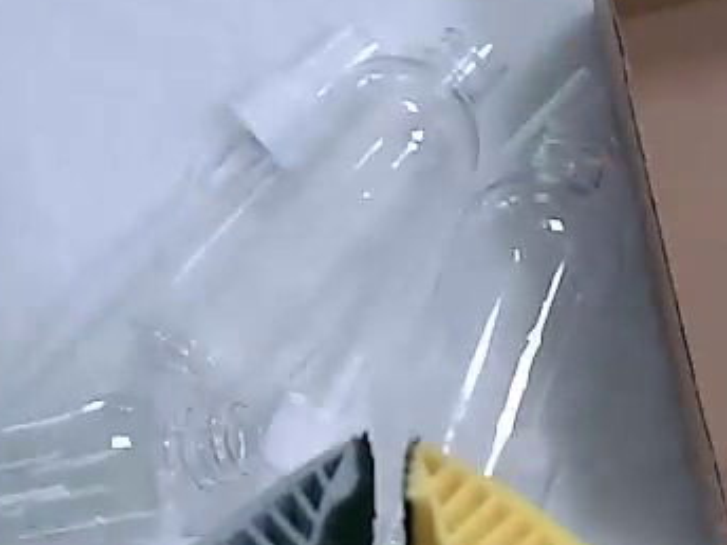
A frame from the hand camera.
The spot at pixel column 163, row 34 is how far from the camera?
[A] 30 cm [B] 6 cm [C] 14 cm

[A] 30 cm

Give me the depth of the spot at pixel column 643, row 491.
[A] 12 cm [B] 6 cm [C] 24 cm

[C] 24 cm

Check whether the spot at pixel column 315, row 497 lies at a greater depth than the spot at pixel column 129, row 24.
[A] Yes [B] No

[B] No

Could you estimate how far the spot at pixel column 402, row 197 is from the camera?
[A] 46 cm [B] 78 cm [C] 27 cm [D] 133 cm

[C] 27 cm

So how far away from us is the spot at pixel column 423, row 132 in this picture?
[A] 27 cm [B] 53 cm

[A] 27 cm

Give me the depth of the spot at pixel column 489, row 324.
[A] 16 cm [B] 26 cm [C] 42 cm [D] 10 cm

[B] 26 cm

How much distance lies between the spot at pixel column 643, row 491 and the spot at pixel column 163, row 34, point to point?
[A] 32 cm [B] 19 cm

[B] 19 cm

